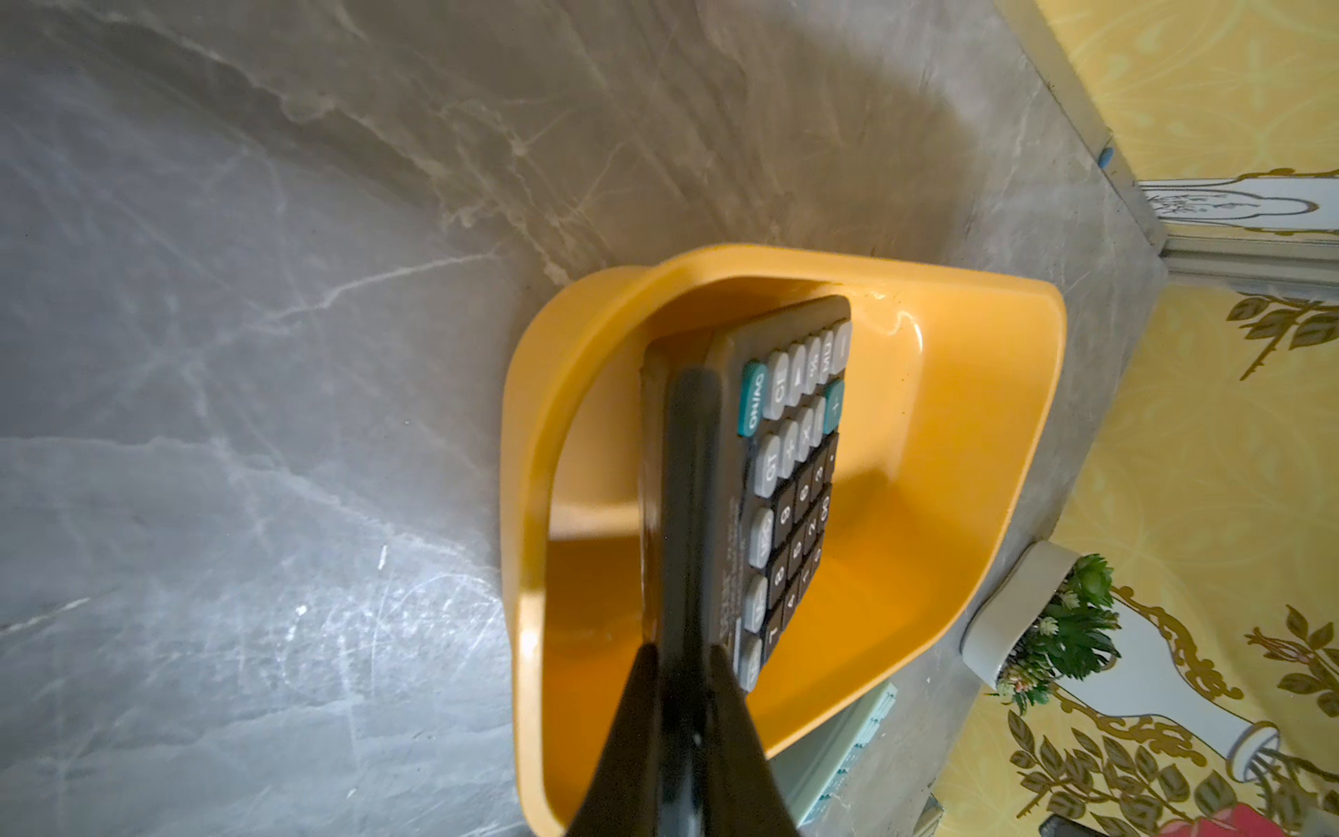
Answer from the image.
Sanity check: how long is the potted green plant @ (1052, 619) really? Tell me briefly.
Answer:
At its longest, the potted green plant @ (1052, 619) measures roughly 15.9 centimeters.
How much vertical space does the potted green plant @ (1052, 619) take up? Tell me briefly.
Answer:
The potted green plant @ (1052, 619) stands 8.1 centimeters high.
